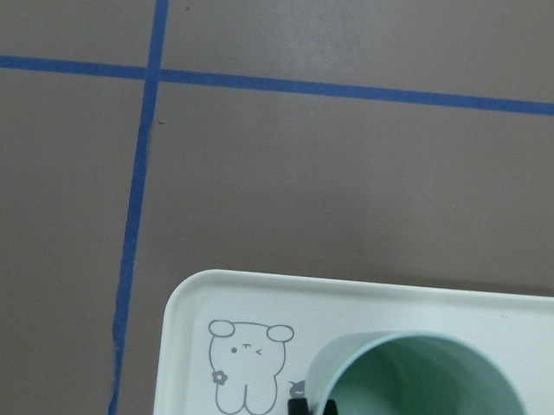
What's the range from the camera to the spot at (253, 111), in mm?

Maybe 309 mm.

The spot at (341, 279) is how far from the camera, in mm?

Approximately 297 mm.

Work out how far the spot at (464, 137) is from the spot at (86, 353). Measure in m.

The distance is about 0.325 m.

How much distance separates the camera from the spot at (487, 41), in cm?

About 32.2 cm from the camera.

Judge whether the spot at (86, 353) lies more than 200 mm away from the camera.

yes

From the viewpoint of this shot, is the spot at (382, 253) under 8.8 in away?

no

